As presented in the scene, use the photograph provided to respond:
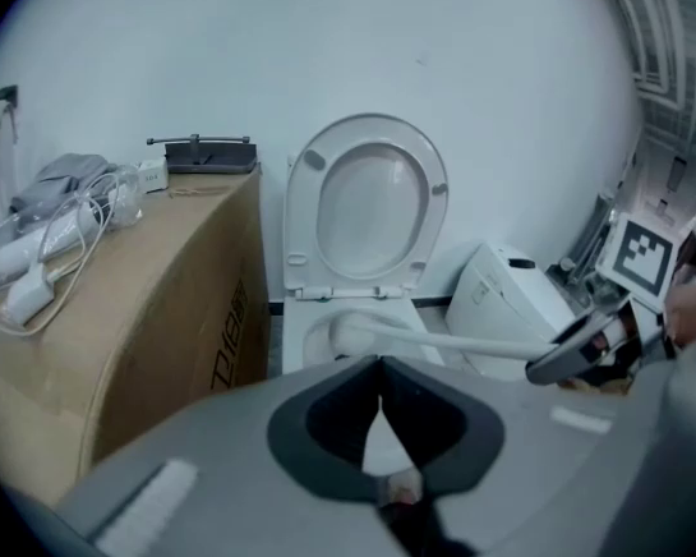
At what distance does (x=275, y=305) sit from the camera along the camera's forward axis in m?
0.865

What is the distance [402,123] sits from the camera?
286 mm

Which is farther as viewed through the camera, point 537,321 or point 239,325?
point 537,321

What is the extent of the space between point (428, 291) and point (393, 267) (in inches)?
25.83

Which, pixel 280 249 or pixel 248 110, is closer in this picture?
pixel 248 110

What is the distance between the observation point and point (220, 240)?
0.300 meters

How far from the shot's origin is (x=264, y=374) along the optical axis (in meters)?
0.662

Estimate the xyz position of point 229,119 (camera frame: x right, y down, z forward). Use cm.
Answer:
(-33.7, -41.3, 38.9)

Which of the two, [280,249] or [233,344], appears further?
[280,249]

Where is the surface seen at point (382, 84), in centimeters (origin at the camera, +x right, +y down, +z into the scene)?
(7.7, -54.0, 38.2)

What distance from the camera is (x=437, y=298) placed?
1.071 metres

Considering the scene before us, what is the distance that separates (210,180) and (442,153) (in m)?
0.695

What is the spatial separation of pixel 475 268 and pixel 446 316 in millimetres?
365

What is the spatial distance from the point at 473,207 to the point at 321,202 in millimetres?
701

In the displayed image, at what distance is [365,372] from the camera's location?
0.096 metres

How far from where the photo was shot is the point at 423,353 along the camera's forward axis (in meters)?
0.439

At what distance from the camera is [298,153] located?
11.62 inches
